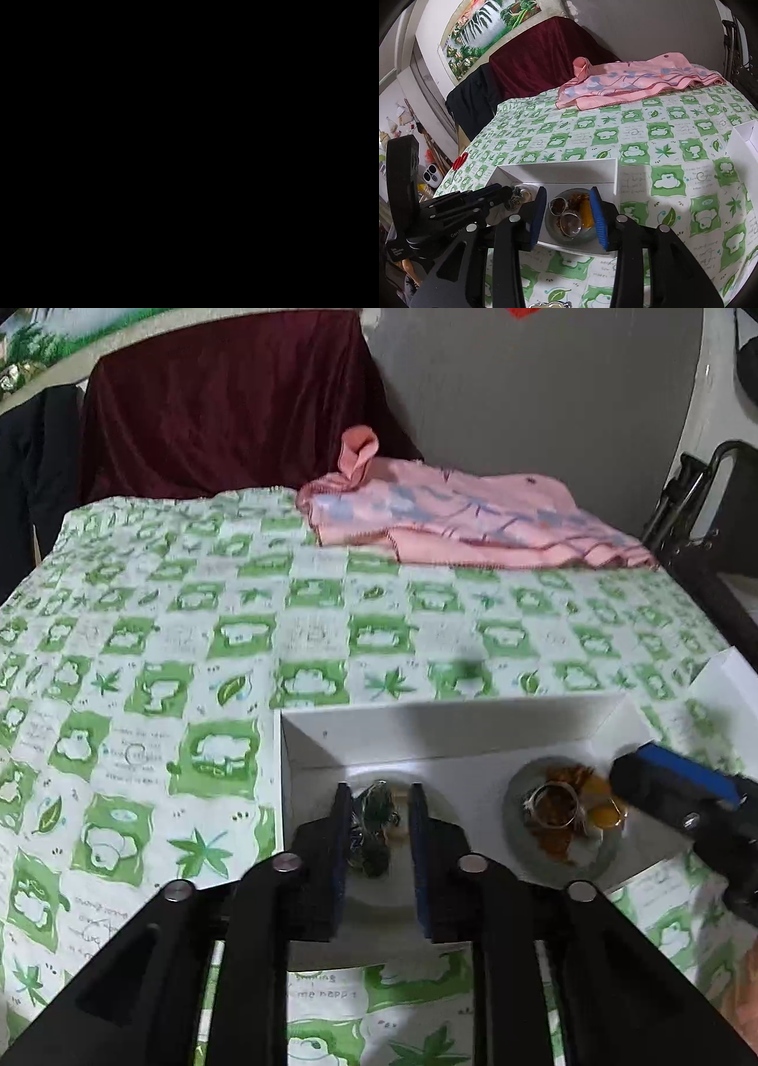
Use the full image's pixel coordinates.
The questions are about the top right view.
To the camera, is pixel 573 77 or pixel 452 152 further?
pixel 452 152

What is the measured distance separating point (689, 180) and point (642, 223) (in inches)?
3.08

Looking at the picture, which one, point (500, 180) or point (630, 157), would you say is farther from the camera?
point (500, 180)

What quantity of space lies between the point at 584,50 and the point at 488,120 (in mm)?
736

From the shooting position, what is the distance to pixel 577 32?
16.73 inches

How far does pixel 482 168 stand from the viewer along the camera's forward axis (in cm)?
32.1

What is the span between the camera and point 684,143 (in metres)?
0.161

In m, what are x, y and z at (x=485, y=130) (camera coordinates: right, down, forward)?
(-0.339, -0.102, 0.536)

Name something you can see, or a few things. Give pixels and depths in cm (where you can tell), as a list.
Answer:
- white open box (559, 173): 18.3 cm
- glass dish (569, 235)
- white box lid (744, 142)

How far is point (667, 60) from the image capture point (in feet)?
1.242

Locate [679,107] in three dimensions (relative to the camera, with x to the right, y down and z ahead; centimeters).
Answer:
(22.2, -9.3, 21.3)

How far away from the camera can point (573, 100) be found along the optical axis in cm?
34.8

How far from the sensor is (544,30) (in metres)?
0.373

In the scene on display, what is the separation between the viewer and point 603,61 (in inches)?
21.24

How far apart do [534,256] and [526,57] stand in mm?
627

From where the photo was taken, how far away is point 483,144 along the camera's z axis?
436 millimetres

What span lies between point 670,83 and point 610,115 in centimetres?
18.6

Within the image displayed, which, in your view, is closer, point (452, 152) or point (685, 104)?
point (685, 104)
